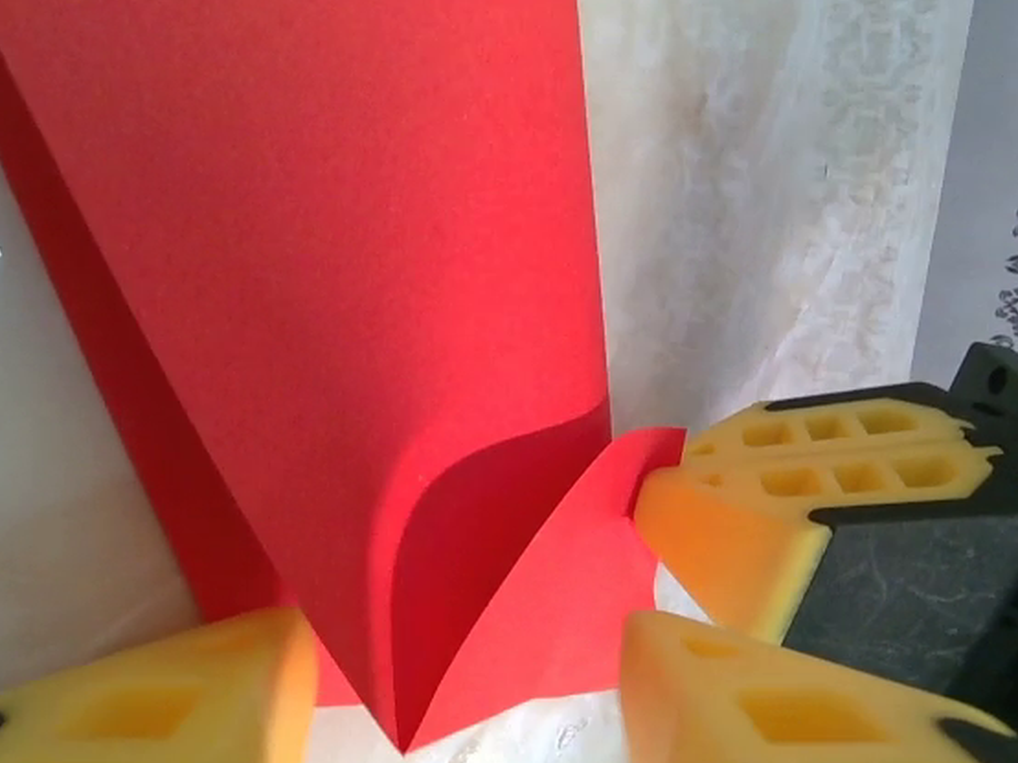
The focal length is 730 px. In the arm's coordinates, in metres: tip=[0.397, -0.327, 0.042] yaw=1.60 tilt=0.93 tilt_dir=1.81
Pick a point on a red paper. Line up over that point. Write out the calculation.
Red paper: pixel (293, 151)
Spot straight below the gripper: (373, 594)
Gap right in the image ≈ -0.007 m
Gap up in the image ≈ 0.060 m
Image right, in the arm's axes = (cos(yaw), sin(yaw)) = (cos(1.60), sin(1.60)) = (-0.029, 1.000)
Image up, in the arm's axes = (-sin(yaw), cos(yaw)) = (-1.000, -0.029)
Move = gap right × image right + gap up × image up = -0.007 × (-0.029, 1.000) + 0.060 × (-1.000, -0.029) = (-0.060, -0.009) m
New position = tip + move = (0.397, -0.327) + (-0.060, -0.009) = (0.337, -0.336) m
Length of the move = √((-0.060)² + (-0.009)²) = 0.061 m
Lined up before moving (within 0.02 m)? 0.061 ≥ 0.02, so no
